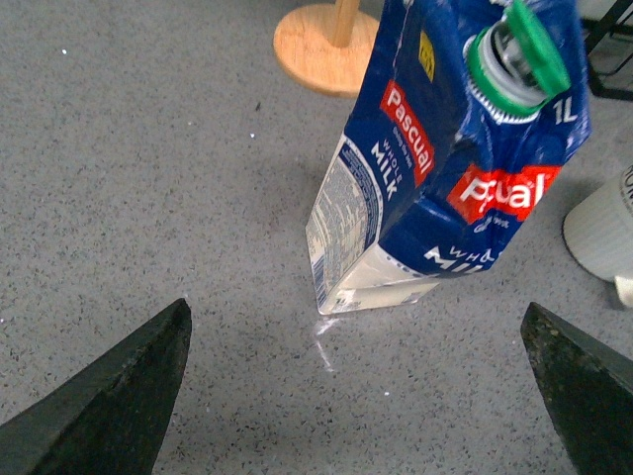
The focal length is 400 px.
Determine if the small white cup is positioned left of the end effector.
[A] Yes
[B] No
B

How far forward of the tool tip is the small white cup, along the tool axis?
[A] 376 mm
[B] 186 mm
B

